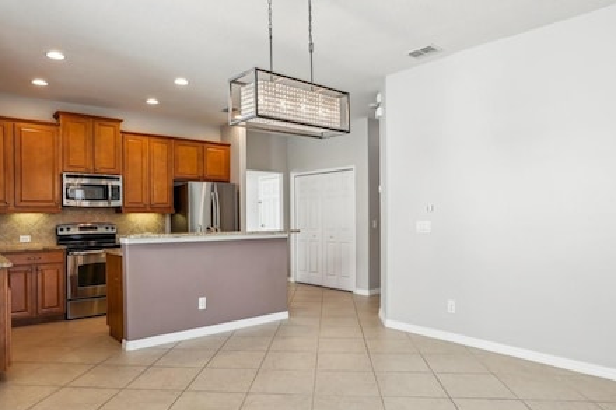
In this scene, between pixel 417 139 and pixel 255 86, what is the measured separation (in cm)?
222

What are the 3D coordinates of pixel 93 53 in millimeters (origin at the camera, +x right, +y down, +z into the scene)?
(-2026, -1416, 3867)

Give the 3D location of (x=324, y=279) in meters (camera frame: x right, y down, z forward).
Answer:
(0.26, 1.26, 7.02)

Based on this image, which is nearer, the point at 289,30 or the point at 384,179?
the point at 289,30

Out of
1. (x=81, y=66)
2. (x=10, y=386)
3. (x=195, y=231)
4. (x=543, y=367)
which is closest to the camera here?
(x=10, y=386)

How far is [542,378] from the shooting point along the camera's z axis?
10.5ft

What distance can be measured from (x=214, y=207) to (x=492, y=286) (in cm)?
388

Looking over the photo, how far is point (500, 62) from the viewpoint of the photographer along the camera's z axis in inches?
150

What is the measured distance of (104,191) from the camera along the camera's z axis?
536 centimetres

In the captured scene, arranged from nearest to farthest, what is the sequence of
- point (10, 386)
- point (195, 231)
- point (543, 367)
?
1. point (10, 386)
2. point (543, 367)
3. point (195, 231)

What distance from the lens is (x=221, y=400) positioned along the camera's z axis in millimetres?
2709

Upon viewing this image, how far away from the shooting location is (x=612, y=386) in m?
3.06

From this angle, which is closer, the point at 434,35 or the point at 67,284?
the point at 434,35

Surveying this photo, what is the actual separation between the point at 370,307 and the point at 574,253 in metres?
2.71

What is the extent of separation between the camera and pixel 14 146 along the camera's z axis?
4.74 meters

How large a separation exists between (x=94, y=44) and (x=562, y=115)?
3985mm

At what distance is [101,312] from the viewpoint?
5047 millimetres

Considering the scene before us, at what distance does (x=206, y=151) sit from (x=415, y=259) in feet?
12.0

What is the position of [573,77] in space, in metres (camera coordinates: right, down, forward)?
(2.06, -0.99, 3.42)

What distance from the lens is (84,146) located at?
5.22m

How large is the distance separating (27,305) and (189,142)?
120 inches

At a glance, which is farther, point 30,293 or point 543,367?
point 30,293

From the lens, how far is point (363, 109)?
6.03 meters
